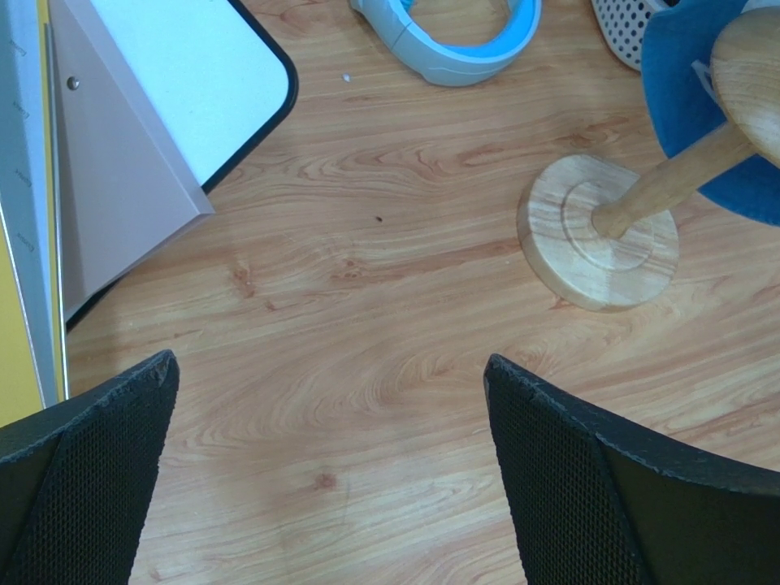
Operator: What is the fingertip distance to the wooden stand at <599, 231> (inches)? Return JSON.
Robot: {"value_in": 16.2}
